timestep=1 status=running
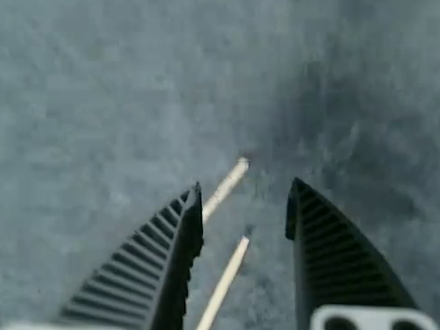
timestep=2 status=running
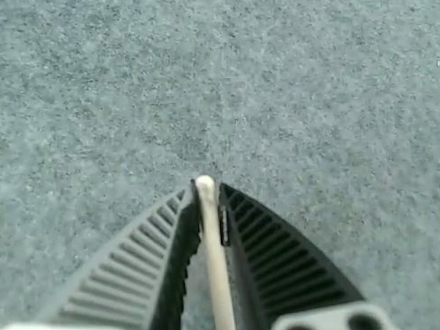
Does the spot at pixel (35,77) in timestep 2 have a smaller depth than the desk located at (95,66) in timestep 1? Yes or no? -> Yes.
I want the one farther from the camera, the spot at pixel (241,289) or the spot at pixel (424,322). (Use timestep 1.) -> The spot at pixel (241,289).
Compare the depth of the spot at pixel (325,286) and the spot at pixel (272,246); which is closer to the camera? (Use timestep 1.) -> The spot at pixel (325,286).
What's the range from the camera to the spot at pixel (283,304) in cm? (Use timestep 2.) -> 8.4 centimeters.
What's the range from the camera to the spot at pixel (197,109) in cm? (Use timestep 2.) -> 21.4 centimeters.
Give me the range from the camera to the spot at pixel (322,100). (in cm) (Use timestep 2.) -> 23.8 centimeters.
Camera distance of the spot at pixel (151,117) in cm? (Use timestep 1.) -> 22.7 centimeters.
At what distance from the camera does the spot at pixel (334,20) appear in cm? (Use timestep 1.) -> 22.1 centimeters.
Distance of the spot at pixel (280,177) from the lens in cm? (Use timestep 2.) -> 21.2 centimeters.
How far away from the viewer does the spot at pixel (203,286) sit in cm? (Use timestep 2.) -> 18.3 centimeters.
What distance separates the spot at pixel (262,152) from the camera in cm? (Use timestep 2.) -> 21.4 centimeters.
